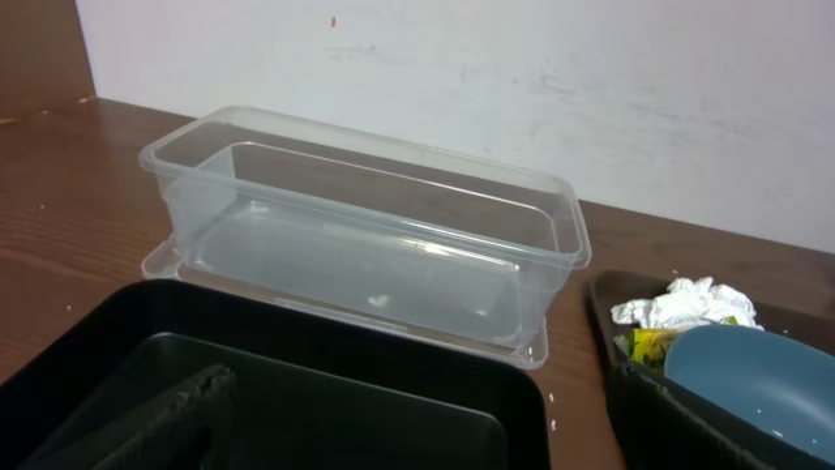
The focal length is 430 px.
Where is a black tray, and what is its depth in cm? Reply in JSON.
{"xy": [363, 398], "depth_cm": 27.7}
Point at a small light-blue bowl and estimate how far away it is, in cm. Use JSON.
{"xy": [763, 376], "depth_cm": 32.1}
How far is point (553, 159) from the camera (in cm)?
59.0
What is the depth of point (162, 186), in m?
0.31
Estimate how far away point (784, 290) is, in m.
0.50
